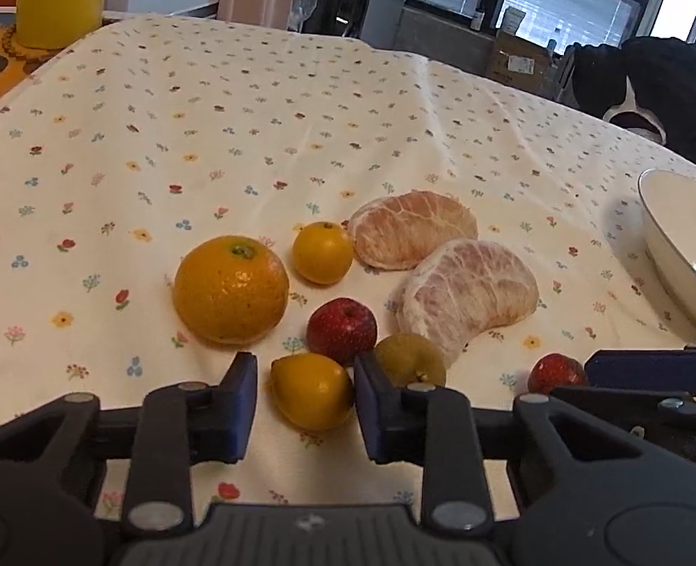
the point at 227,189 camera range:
24 centimetres
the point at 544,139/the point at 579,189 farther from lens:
the point at 544,139
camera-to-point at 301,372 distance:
16 centimetres
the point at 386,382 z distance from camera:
13 centimetres
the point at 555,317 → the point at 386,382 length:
15 centimetres
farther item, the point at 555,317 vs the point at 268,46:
the point at 268,46
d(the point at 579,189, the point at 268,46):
29 centimetres
